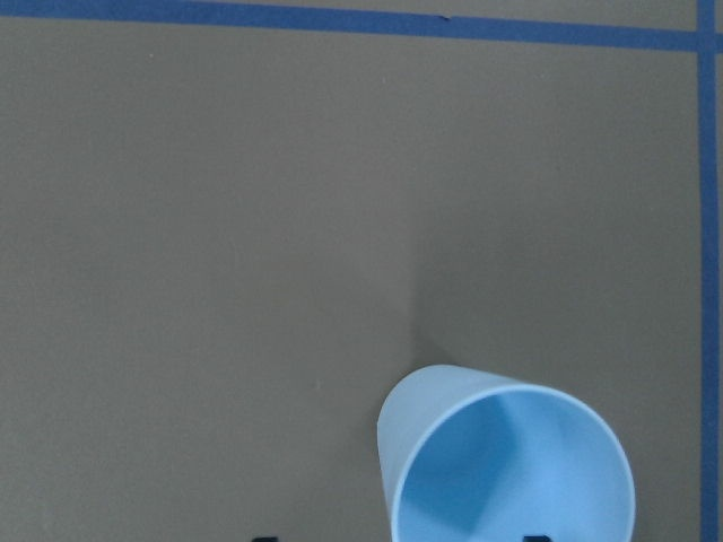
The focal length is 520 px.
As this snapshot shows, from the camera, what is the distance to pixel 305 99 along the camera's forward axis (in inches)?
9.11

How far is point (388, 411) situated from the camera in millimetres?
218

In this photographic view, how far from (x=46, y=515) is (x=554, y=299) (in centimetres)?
24.3

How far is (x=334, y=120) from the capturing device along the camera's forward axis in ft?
0.766

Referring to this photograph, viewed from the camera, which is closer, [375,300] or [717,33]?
[375,300]

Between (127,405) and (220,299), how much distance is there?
6.0 centimetres

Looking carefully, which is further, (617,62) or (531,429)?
(617,62)

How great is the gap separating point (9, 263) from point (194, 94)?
104mm

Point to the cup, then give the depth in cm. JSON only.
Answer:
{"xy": [508, 465], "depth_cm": 22.6}

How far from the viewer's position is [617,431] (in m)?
0.255

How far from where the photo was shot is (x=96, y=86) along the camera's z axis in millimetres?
219

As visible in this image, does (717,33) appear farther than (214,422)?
Yes

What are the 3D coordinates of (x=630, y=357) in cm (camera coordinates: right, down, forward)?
(13.1, 4.1, 25.5)

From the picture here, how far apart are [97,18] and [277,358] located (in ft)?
0.533

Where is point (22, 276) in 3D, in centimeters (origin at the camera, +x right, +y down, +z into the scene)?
(-14.0, 0.1, 21.6)

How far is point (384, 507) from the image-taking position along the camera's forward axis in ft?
0.786

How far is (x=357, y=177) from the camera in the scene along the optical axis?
235mm

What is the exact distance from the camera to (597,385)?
0.831 ft
